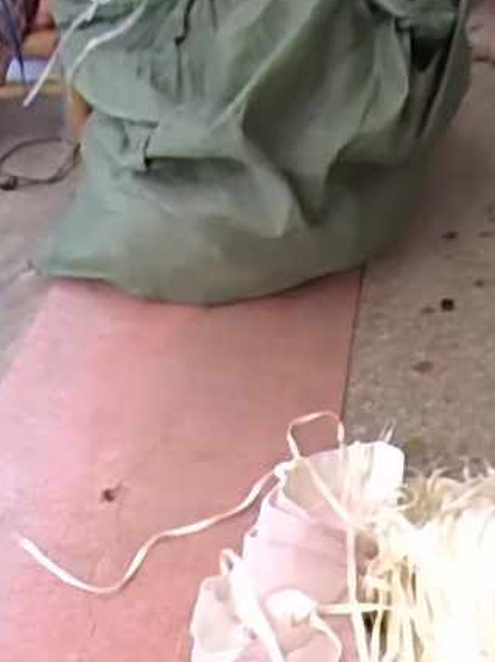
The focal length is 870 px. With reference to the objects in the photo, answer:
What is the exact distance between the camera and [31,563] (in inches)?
41.81

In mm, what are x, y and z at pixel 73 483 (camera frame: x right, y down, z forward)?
(-231, 204, 1164)

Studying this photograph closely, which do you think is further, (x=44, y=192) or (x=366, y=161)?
(x=44, y=192)

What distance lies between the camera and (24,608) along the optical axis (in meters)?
1.032

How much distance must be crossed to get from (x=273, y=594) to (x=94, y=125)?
77.2 centimetres

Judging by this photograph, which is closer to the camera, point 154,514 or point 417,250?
point 154,514

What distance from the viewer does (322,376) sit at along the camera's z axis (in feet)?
4.161

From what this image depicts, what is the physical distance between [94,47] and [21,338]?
1.496 ft

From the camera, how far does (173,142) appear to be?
1.146 m

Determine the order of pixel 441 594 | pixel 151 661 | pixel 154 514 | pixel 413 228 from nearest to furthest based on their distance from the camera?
pixel 441 594 → pixel 151 661 → pixel 154 514 → pixel 413 228

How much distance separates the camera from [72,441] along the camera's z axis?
48.11 inches

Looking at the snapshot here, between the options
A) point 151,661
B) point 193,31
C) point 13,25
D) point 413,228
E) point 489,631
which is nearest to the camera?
point 489,631

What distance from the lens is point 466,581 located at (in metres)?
0.808

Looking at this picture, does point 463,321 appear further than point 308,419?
Yes

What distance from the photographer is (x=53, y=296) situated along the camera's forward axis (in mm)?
1446

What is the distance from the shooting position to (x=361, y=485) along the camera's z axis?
107.6 centimetres

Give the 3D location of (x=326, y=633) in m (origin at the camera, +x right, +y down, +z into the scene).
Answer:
(0.074, 0.284, 0.801)

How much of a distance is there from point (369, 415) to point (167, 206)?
407mm

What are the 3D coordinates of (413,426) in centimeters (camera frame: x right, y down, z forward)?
(23.2, 13.3, 120.2)

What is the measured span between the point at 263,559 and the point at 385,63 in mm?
710

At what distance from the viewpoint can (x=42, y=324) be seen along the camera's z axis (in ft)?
4.610

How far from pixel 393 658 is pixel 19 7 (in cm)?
133.4

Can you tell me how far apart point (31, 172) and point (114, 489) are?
0.844 meters
